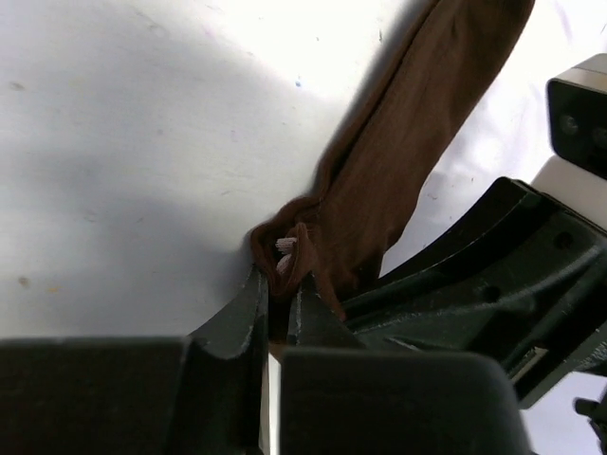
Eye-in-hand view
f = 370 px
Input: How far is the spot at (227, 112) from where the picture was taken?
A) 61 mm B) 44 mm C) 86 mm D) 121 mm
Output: D
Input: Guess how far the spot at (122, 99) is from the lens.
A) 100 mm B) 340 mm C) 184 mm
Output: A
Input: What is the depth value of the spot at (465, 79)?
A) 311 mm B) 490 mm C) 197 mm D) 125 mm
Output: C
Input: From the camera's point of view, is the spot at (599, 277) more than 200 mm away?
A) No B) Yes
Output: A
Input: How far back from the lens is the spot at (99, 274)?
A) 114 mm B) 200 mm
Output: A
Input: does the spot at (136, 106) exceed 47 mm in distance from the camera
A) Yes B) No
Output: A
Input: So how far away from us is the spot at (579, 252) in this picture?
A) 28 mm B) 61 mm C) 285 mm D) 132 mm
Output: D
